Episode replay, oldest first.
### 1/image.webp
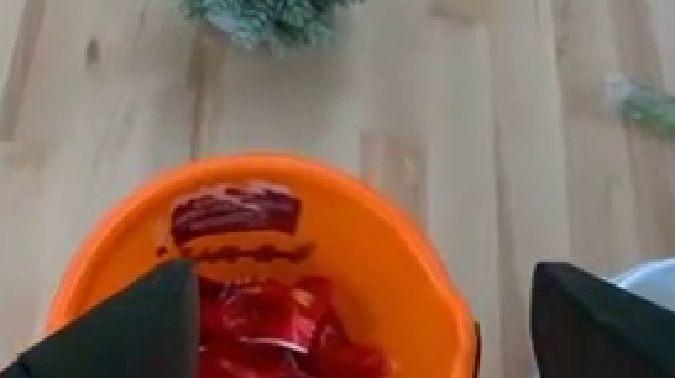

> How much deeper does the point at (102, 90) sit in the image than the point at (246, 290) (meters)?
0.097 m
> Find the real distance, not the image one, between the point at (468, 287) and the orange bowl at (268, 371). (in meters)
0.156 m
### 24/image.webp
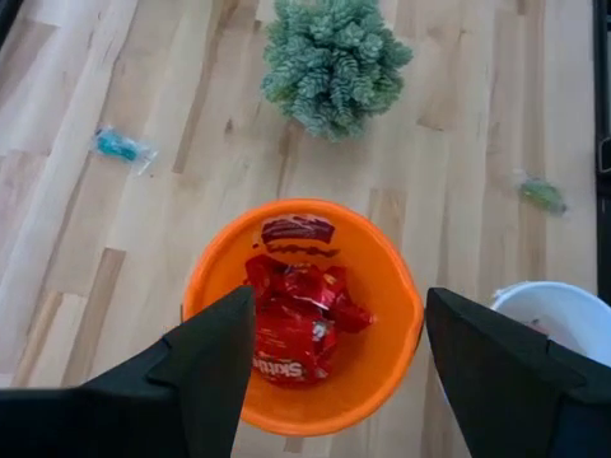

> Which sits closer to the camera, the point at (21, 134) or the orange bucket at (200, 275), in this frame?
the orange bucket at (200, 275)
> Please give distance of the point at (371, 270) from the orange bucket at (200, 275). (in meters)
0.139 m
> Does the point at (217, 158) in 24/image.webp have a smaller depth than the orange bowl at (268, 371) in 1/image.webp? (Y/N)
N
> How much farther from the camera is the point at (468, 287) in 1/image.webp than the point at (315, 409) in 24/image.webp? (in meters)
0.175 m
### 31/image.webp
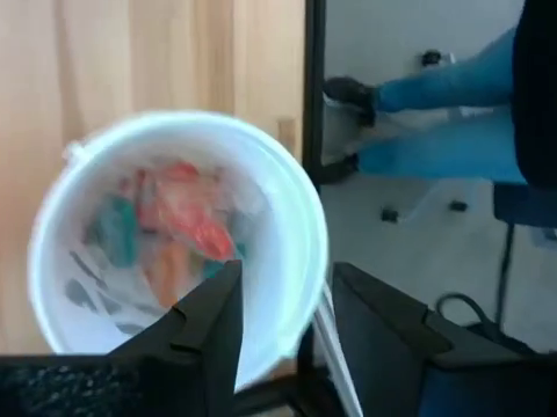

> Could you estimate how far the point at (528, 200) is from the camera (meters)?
0.971 m
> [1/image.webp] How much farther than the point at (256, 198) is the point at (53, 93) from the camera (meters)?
0.117 m
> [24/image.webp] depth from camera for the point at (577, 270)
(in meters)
0.465 m
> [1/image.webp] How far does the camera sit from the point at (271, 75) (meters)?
0.508 m
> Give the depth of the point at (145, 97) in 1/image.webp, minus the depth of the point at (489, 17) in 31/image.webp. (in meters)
-1.066 m
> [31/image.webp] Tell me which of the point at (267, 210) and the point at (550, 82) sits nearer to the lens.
the point at (267, 210)
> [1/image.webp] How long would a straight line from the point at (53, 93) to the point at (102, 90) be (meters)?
0.030 m
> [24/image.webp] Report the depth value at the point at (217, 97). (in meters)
0.481 m
